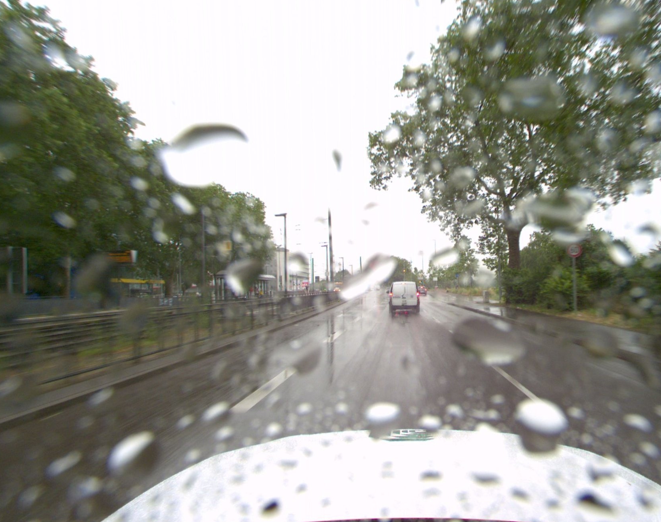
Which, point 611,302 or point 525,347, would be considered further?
point 611,302

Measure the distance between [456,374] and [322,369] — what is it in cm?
241

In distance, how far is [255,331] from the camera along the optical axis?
41.7 feet

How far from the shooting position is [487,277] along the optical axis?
49.4 m

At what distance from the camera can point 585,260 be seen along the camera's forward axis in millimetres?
22886

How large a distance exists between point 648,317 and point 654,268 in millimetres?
1904

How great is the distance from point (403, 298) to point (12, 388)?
16.9 meters

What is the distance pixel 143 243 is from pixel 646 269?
4714 cm

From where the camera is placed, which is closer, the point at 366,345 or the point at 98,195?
the point at 366,345

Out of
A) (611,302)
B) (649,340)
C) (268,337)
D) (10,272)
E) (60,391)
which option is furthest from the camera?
(10,272)

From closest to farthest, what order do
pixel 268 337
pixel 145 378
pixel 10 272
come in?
pixel 145 378 → pixel 268 337 → pixel 10 272

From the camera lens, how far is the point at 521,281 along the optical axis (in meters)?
21.8

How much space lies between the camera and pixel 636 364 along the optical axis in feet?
20.8

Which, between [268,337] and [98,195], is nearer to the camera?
[268,337]

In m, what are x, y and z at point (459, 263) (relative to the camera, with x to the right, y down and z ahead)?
(19.39, 0.29, 55.52)

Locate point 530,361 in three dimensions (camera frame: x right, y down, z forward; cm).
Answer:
(395, 195, 700)

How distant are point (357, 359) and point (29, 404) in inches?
194

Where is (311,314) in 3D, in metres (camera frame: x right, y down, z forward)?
(-0.78, 2.63, 19.49)

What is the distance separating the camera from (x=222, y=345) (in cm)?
981

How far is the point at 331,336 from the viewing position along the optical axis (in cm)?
1176

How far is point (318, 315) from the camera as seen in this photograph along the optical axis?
2074 centimetres

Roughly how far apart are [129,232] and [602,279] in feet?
152

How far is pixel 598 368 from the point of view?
20.2 feet
